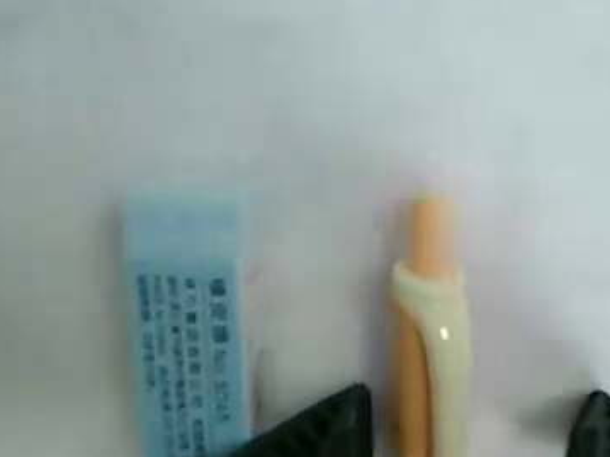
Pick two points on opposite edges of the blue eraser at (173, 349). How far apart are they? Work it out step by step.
Physical size ≈ 1.8 cm
Opposite edges: (131, 352), (241, 345)
Size in the image = sqrt((241 - 131)^2 + (352 - 345)^2) = 110 px
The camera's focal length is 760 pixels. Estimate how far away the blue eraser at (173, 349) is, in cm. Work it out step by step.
Distance = focal length * physical size / size in the image = 760 * 1.8 / 110 = 12.4 cm
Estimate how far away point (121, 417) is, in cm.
13.7
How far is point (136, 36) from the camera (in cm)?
11.7
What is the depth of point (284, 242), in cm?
12.8
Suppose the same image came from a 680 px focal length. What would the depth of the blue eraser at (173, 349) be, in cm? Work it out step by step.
Distance = focal length * physical size / size in the image = 680 * 1.8 / 110 = 11.1 cm
